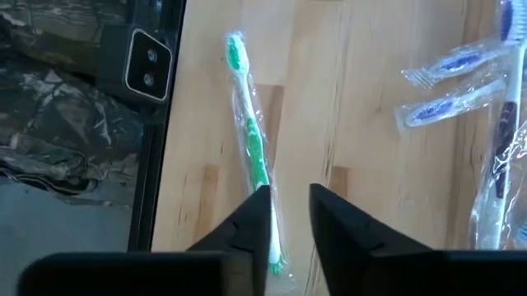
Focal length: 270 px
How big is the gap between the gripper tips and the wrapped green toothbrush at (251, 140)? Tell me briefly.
The separation between the fingertips and the wrapped green toothbrush at (251, 140) measures 3.9 in.
